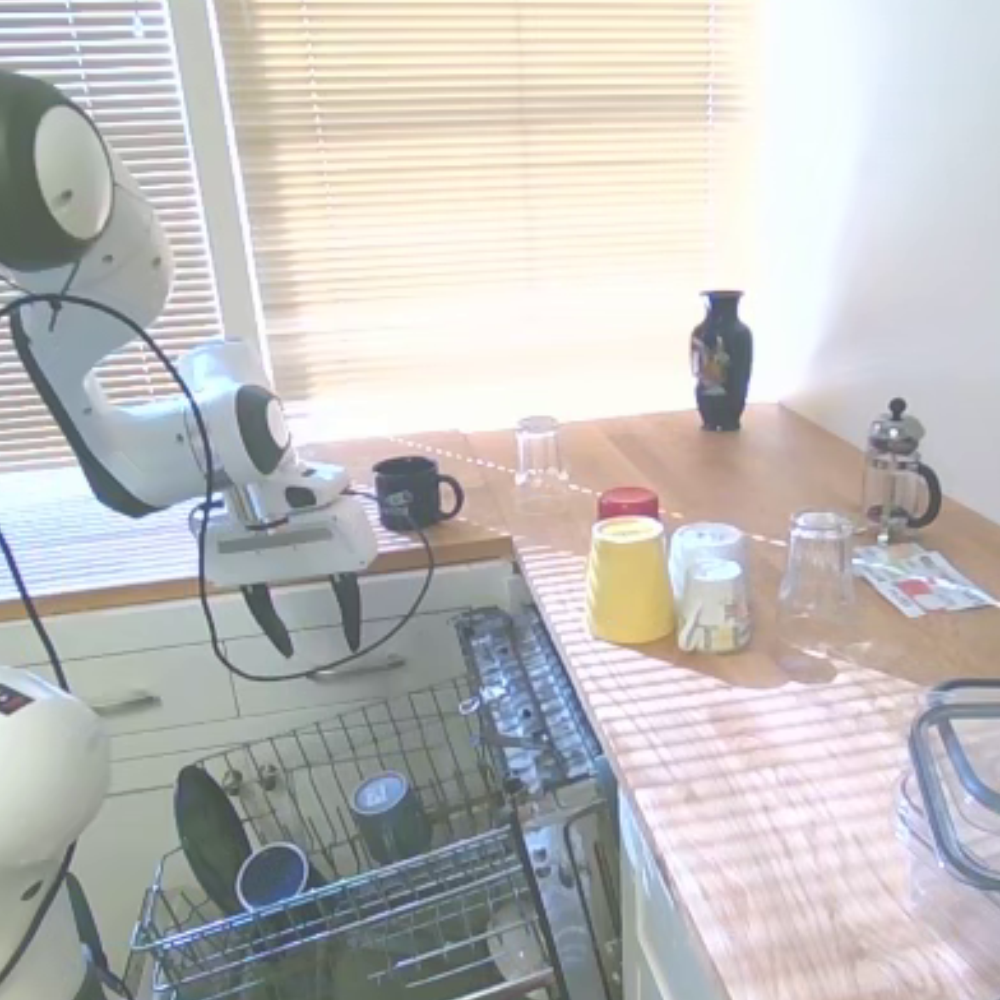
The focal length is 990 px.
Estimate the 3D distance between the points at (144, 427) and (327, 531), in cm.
21.4
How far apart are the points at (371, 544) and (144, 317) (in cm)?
37.4
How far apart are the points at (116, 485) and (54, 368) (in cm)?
15.0
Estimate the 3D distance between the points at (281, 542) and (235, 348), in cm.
20.6
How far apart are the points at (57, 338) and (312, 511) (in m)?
0.325
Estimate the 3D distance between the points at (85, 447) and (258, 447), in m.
0.146
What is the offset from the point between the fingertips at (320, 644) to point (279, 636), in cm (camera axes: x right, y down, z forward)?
-4.5, -0.9, -0.5
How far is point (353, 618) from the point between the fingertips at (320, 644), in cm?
5.8
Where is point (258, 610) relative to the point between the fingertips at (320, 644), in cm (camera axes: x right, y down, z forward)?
-6.5, -3.8, -1.5
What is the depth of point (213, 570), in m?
1.097
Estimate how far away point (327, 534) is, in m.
1.046
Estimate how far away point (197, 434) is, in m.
0.901
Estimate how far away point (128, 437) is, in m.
0.901
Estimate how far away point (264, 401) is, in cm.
93.4
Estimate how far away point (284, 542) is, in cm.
106.0
